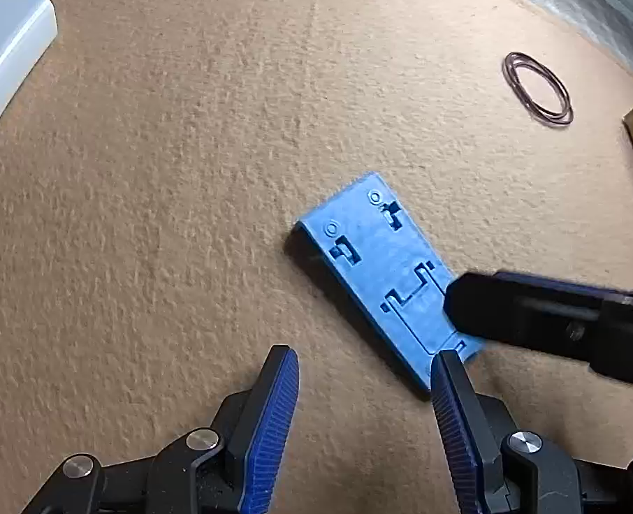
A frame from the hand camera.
Please identify which of the spot at pixel (219, 483) and the spot at pixel (320, 175) is nearest the camera. The spot at pixel (219, 483).
Please identify which of the spot at pixel (191, 398) and the spot at pixel (259, 186) is nearest the camera. The spot at pixel (191, 398).
Please identify which of the spot at pixel (546, 163) and the spot at pixel (79, 129) is nearest the camera. The spot at pixel (79, 129).
Depth reading at the spot at pixel (340, 17) in m? 0.184 m.
